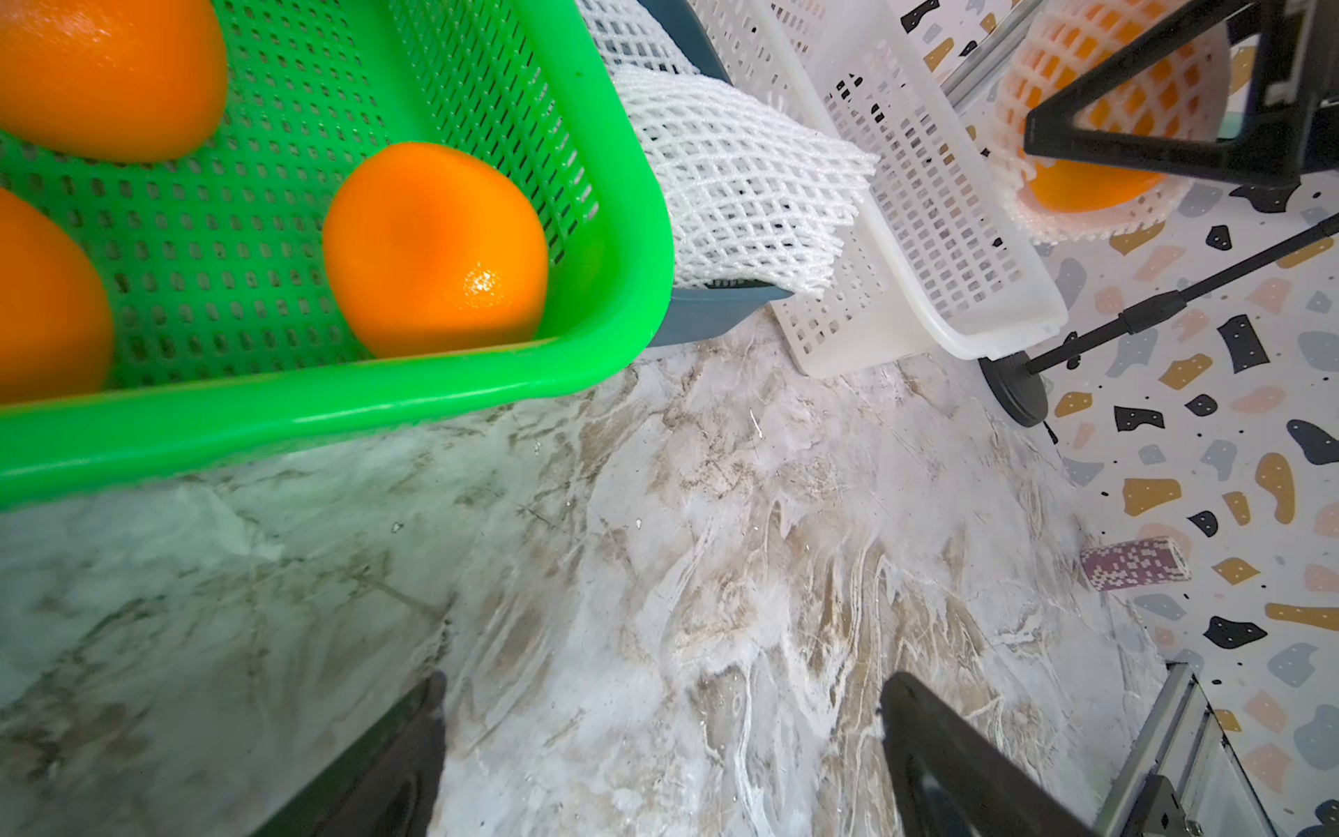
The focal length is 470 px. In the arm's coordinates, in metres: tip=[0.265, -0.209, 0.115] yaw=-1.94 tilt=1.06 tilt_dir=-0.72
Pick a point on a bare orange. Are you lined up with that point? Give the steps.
Bare orange: pixel (434, 245)
Going straight down, the gripper lands at: (516, 702)
Gap right in the image ≈ -0.063 m
Gap up in the image ≈ 0.114 m
Image right, in the arm's axes = (cos(yaw), sin(yaw)) = (cos(-1.94), sin(-1.94)) = (-0.361, -0.933)
Image up, in the arm's axes = (-sin(yaw), cos(yaw)) = (0.933, -0.361)
Move = gap right × image right + gap up × image up = -0.063 × (-0.361, -0.933) + 0.114 × (0.933, -0.361) = (0.129, 0.018) m
New position = tip + move = (0.265, -0.209) + (0.129, 0.018) = (0.394, -0.191) m
Distance to move = √(0.129² + 0.018²) = 0.130 m
Lined up (within 0.02 m)? 0.130 ≥ 0.02, so no
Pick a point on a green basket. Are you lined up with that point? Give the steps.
Green basket: pixel (481, 97)
Going straight down, the gripper lands at: (516, 702)
Gap right in the image ≈ -0.063 m
Gap up in the image ≈ 0.209 m
Image right, in the arm's axes = (cos(yaw), sin(yaw)) = (cos(-1.94), sin(-1.94)) = (-0.361, -0.933)
Image up, in the arm's axes = (-sin(yaw), cos(yaw)) = (0.933, -0.361)
Move = gap right × image right + gap up × image up = -0.063 × (-0.361, -0.933) + 0.209 × (0.933, -0.361) = (0.218, -0.017) m
New position = tip + move = (0.265, -0.209) + (0.218, -0.017) = (0.483, -0.226) m
Distance to move = √(0.218² + (-0.017)²) = 0.219 m
Lined up (within 0.02 m)? 0.219 ≥ 0.02, so no
